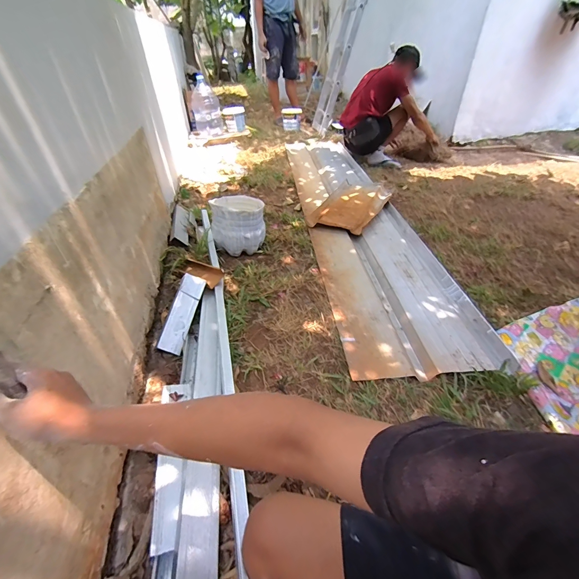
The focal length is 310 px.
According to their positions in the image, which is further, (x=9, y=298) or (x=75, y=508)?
(x=75, y=508)

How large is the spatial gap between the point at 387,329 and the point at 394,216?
850mm

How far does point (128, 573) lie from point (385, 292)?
1.065 metres

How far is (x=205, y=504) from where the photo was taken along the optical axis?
602 millimetres

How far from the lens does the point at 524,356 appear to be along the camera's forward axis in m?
0.932

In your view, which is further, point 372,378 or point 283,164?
point 283,164

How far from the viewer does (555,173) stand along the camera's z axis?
215.4cm

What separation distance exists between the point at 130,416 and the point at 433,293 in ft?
3.615

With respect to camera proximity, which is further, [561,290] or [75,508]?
[561,290]

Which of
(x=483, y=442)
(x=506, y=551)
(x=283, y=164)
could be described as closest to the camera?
(x=506, y=551)

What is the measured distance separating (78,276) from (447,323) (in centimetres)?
104.2

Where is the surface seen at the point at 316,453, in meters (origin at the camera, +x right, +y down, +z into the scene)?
(0.023, 0.138, 0.260)

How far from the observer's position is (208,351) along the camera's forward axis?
0.900 metres

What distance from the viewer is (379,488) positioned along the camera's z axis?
0.213 meters

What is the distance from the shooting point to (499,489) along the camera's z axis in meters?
0.164

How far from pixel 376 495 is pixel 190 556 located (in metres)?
0.505

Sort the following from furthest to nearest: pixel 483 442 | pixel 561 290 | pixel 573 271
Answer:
pixel 573 271
pixel 561 290
pixel 483 442

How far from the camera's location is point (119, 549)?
0.588m

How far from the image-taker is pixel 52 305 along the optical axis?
0.500 meters

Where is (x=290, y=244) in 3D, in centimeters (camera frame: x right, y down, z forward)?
(0.4, -22.1, 150.7)

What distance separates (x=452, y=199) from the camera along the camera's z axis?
1815 mm

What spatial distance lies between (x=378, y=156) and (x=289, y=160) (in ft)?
2.173

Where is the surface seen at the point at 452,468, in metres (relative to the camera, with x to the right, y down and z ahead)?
(0.100, 0.110, 0.190)
